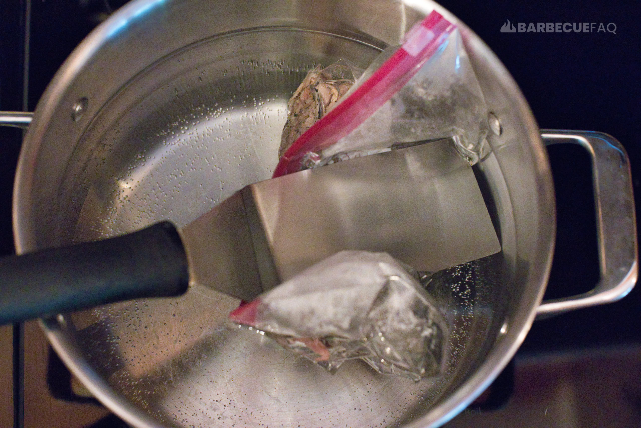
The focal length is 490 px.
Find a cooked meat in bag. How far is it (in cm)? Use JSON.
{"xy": [354, 316], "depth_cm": 28.0}
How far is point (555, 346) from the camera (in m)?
0.361
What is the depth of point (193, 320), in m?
0.346
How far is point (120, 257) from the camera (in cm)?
24.0
